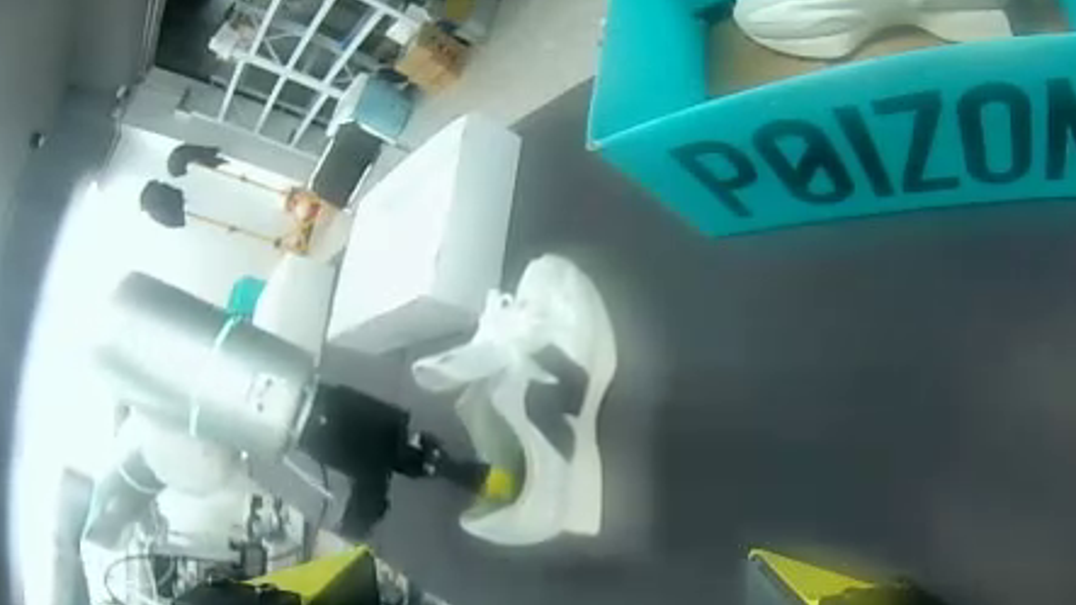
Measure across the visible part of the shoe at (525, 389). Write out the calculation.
Real span ≈ 24.2 cm
Opposite edges: (494, 293), (572, 533)
Span in the image = √((572 - 494)² + (533 - 293)²) = 252 px
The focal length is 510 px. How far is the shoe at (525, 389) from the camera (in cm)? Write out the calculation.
Depth = focal length · real span / span in the image = 510 · 24.2 / 252 = 49.0 cm
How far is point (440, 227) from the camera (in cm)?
60.1
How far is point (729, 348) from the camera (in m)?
0.41
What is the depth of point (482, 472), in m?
0.44
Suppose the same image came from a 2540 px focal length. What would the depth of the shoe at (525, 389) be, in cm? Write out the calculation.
Depth = focal length · real span / span in the image = 2540 · 24.2 / 252 = 243.9 cm
